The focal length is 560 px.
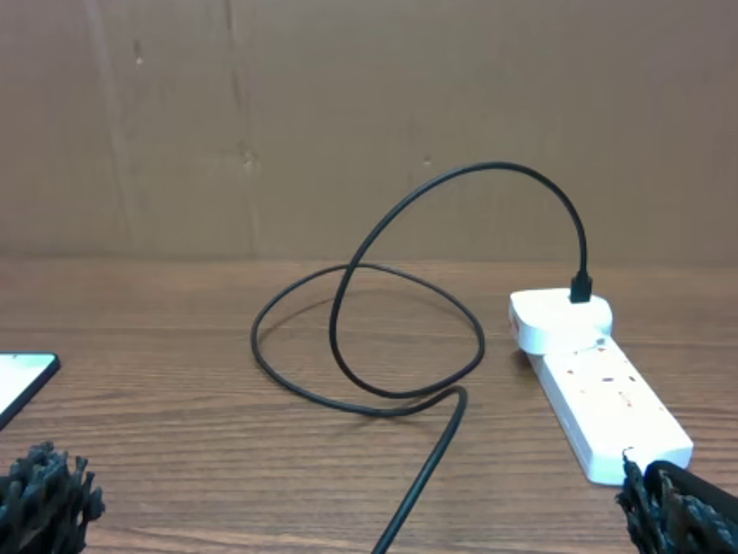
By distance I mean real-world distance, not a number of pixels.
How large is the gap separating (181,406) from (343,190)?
0.300m

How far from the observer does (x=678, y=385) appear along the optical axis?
0.416 m

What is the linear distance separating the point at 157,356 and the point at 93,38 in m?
0.338

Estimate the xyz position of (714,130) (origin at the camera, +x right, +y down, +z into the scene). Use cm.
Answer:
(34.2, -14.5, 55.1)

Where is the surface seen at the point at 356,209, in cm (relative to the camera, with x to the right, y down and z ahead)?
(-1.4, -7.4, 61.8)

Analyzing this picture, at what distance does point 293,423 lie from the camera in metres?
0.385

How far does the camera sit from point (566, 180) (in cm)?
58.5

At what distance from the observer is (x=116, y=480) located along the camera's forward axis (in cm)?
34.0

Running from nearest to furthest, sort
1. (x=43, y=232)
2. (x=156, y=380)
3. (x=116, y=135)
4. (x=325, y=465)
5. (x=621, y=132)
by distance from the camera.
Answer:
(x=325, y=465) → (x=156, y=380) → (x=621, y=132) → (x=116, y=135) → (x=43, y=232)

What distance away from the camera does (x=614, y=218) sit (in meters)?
0.598

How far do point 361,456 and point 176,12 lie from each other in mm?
457

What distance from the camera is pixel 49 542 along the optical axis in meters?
0.081

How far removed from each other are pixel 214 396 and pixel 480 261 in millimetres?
338

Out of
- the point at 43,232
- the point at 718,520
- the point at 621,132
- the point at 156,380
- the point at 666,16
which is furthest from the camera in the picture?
the point at 43,232

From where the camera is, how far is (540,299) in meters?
0.427

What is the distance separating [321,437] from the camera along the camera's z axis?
0.372 meters

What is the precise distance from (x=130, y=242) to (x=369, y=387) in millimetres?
399

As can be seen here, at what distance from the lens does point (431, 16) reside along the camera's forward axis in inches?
20.85

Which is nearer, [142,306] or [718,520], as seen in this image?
[718,520]

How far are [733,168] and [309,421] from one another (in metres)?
0.495

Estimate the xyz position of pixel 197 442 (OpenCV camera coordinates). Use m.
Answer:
(-0.114, 0.110, 0.369)

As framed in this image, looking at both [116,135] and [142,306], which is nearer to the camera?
[142,306]

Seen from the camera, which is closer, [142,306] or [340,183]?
[142,306]
